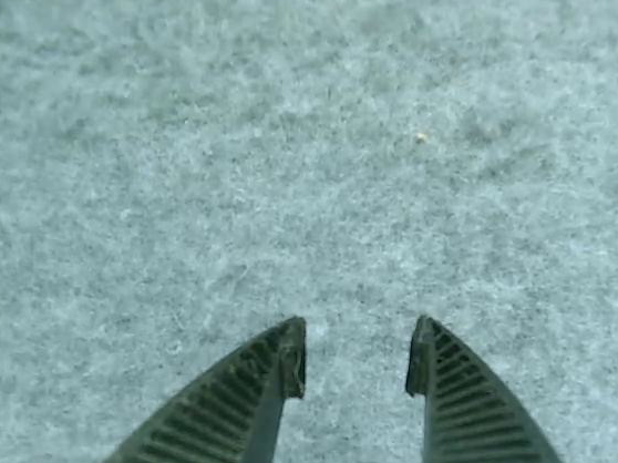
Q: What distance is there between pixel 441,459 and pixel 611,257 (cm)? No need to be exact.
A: It's about 11 cm.
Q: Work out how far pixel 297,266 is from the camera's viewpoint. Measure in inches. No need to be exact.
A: Depth: 6 in.
